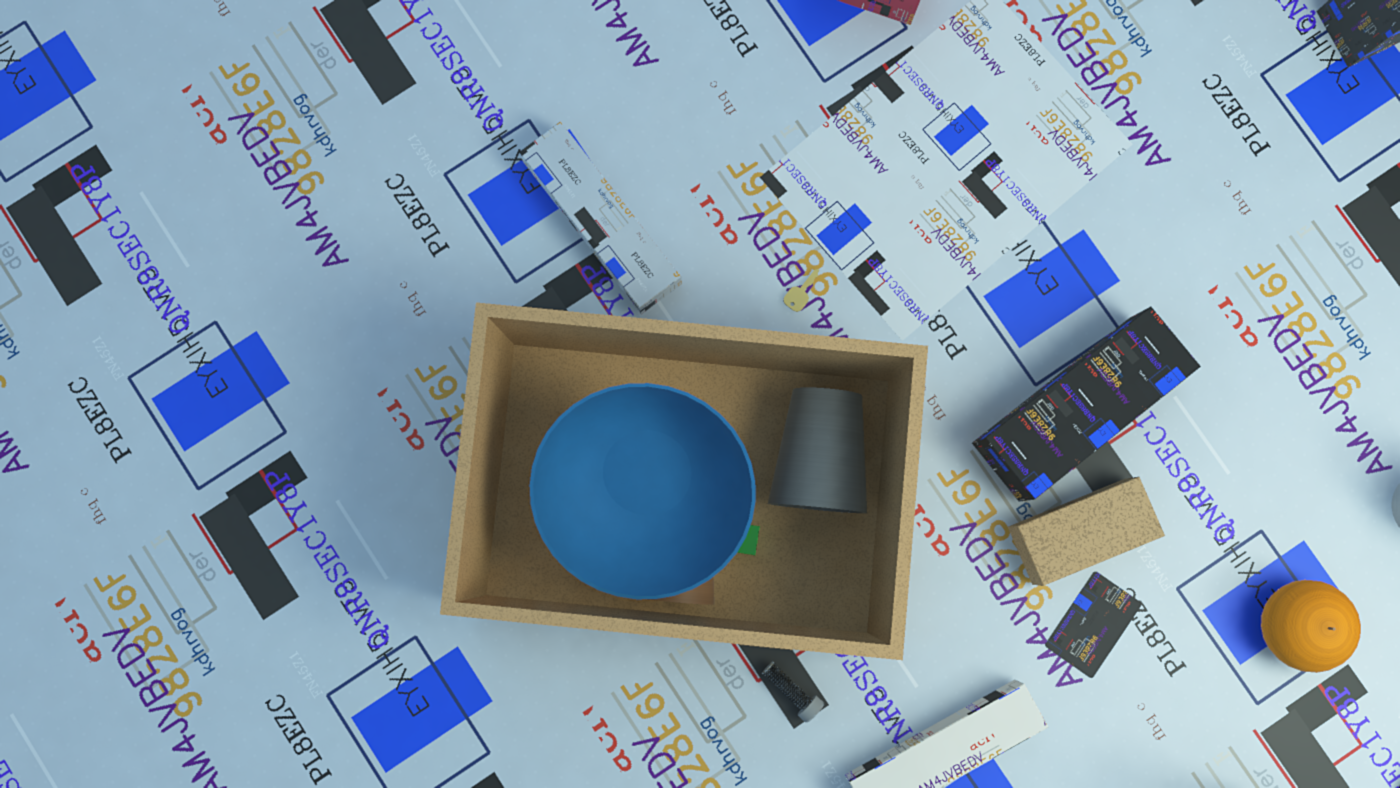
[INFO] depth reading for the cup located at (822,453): 1.25 m
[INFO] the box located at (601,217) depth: 1.33 m
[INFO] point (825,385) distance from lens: 1.34 m
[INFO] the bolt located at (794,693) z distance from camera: 1.30 m
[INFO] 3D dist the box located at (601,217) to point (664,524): 0.30 m
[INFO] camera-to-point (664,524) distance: 1.26 m
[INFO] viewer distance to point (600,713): 1.31 m
